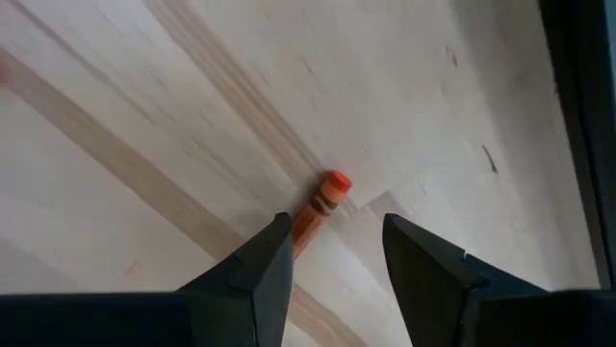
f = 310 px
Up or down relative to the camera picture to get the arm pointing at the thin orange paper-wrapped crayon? Up.
